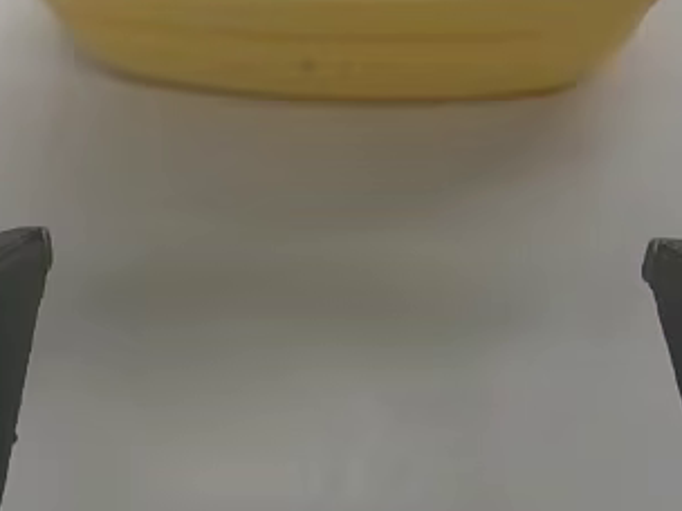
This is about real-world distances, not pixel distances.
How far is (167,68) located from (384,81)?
51 mm

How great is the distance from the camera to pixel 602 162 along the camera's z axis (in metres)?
0.189

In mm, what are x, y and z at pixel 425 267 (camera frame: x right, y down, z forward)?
(16, 2, 177)

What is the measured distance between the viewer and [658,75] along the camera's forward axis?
20.5 centimetres

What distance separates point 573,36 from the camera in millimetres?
187

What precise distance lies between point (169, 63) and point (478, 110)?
2.85 inches

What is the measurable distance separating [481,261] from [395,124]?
1.67 inches

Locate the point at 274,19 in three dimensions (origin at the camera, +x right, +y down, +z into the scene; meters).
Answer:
(-0.014, -0.051, 0.187)

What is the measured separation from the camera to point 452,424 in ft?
0.504

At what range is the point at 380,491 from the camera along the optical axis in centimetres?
14.7

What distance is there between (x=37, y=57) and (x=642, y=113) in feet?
0.487

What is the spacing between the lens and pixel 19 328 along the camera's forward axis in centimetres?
8.9

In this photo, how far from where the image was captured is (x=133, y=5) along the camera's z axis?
0.190m

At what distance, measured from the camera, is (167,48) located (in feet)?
0.655

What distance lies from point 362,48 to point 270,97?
0.029m

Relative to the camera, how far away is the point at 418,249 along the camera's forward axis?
0.590ft

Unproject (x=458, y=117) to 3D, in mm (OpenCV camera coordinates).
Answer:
(27, -32, 202)
